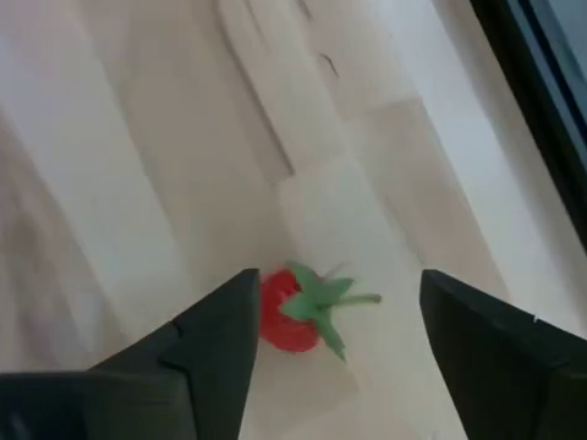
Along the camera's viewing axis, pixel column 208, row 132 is 0.169 metres out.
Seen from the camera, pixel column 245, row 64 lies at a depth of 0.175 metres.
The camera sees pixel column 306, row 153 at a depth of 0.176 metres.
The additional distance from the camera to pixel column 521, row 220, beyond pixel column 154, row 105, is 0.028 metres.
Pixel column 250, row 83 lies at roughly 0.175 metres from the camera.
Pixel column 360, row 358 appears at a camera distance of 0.173 metres.
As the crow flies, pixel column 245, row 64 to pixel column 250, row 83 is 0.009 metres.
